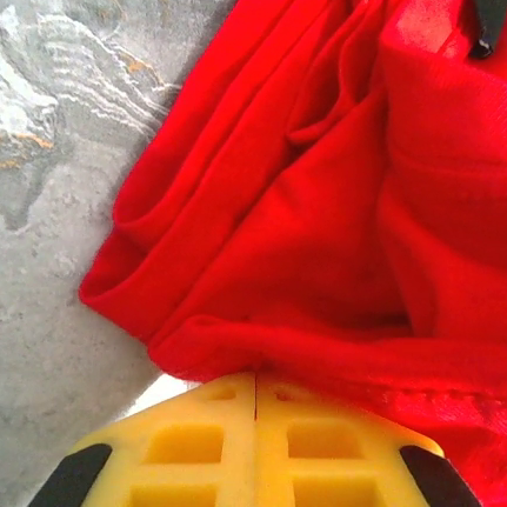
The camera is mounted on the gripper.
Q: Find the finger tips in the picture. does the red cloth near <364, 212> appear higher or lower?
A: higher
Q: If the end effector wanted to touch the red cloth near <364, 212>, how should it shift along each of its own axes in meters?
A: right 0.022 m, up 0.034 m, forward 0.017 m
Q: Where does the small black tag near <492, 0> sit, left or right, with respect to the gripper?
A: right
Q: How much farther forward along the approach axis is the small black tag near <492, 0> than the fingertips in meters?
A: roughly 0.060 m
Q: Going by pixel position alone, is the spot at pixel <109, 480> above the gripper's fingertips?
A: no
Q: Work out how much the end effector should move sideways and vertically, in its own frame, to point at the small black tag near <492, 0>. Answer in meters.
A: right 0.059 m, up 0.073 m
